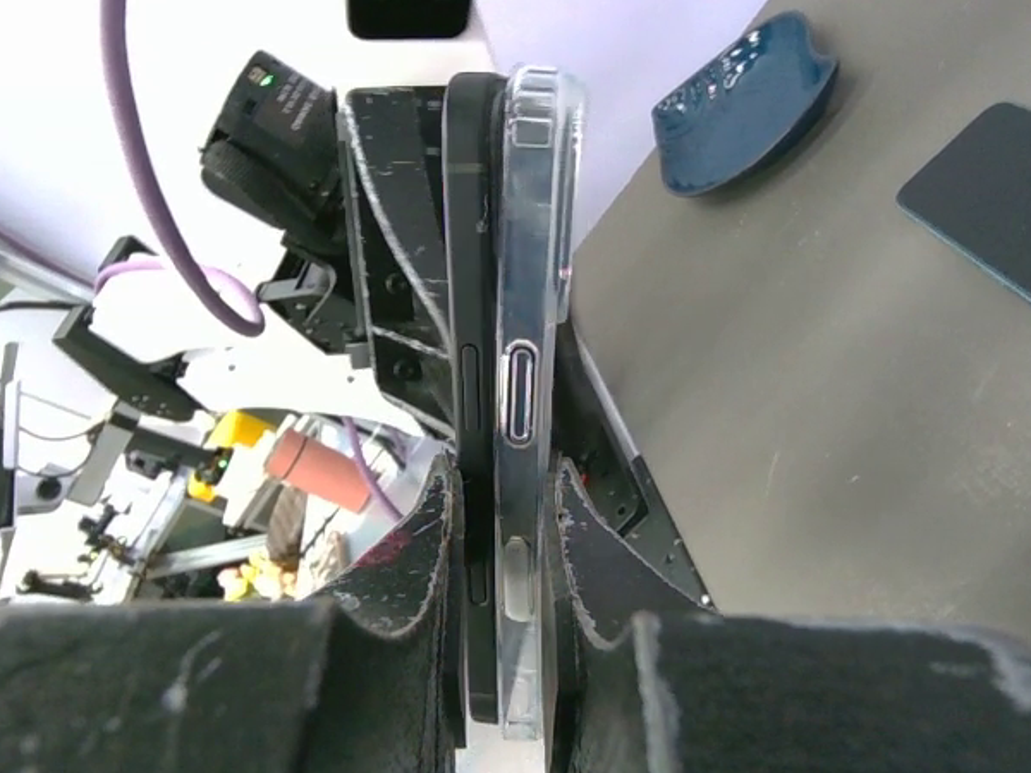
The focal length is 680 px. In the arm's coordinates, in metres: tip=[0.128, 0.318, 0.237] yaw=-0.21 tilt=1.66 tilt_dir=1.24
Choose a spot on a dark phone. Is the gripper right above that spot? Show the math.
Dark phone: pixel (471, 107)
Where the gripper would land: (999, 722)
Error right in the image ≈ 0.054 m (measured in the arm's xy plane; from this camera angle, the point appears left of the landing spot)
Error up in the image ≈ 0.014 m
Image right, in the arm's axes = (cos(yaw), sin(yaw)) = (cos(-0.21), sin(-0.21)) = (0.978, -0.208)
Image up, in the arm's axes = (-sin(yaw), cos(yaw)) = (0.208, 0.978)
Move = error right · image right + error up · image up = 0.054 · (0.978, -0.208) + 0.014 · (0.208, 0.978) = (0.056, 0.002) m
Target = tip + move = (0.128, 0.318) + (0.056, 0.002) = (0.184, 0.320) m
Distance to move = √(0.056² + 0.002²) = 0.056 m
Lined up (within 0.02 m)? 0.056 ≥ 0.02, so no
